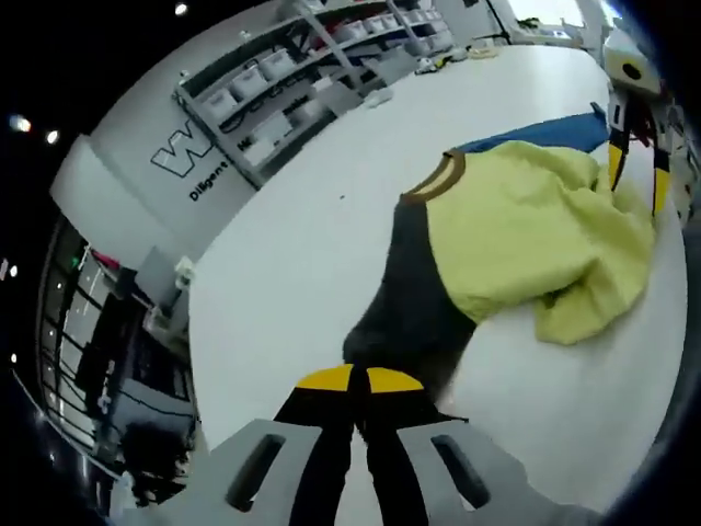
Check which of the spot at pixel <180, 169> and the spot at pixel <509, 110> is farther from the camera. The spot at pixel <180, 169>.
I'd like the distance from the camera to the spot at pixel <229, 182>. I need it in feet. 7.1 feet.
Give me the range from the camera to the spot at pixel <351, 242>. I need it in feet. 1.1 feet.
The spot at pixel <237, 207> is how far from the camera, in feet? 7.5 feet.
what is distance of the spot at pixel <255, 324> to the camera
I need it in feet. 1.1 feet.
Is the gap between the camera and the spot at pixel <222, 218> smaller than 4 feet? No.
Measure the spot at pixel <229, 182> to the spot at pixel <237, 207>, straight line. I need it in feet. 1.0 feet.
